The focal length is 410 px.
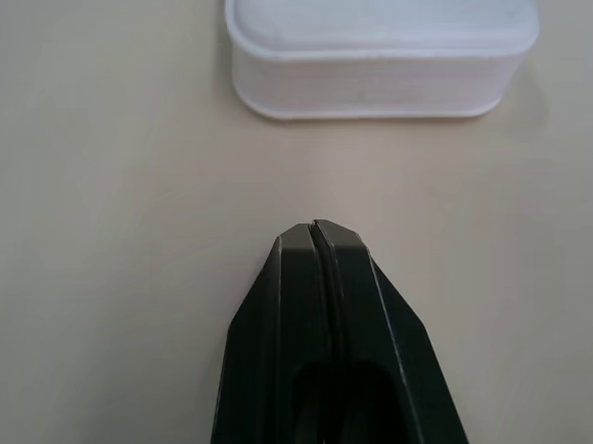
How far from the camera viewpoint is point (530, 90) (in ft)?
0.416

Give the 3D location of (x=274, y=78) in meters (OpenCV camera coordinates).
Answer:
(-0.006, -0.037, 0.104)

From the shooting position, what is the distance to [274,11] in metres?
0.100

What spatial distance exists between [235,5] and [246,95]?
2.3cm

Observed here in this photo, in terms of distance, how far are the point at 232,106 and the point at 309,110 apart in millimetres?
23

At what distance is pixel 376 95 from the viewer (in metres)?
0.110

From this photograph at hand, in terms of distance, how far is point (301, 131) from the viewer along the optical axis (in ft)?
0.383

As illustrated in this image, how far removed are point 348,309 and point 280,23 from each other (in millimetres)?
73

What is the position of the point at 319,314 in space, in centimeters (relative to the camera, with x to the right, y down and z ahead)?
(0.3, 1.4, 6.0)

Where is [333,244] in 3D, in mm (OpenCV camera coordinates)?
(7, 4, 73)

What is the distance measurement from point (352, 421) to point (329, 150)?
7.3 cm

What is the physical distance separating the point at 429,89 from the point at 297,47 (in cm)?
3.8

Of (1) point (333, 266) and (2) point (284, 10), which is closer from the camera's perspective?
(1) point (333, 266)

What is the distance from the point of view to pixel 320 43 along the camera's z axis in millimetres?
97

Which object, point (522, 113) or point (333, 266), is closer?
point (333, 266)

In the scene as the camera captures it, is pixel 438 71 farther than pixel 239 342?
Yes

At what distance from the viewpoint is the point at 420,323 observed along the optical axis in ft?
0.215

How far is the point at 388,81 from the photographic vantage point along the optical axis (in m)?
0.105

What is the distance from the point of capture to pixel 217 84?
0.123 m

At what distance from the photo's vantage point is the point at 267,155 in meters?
0.113
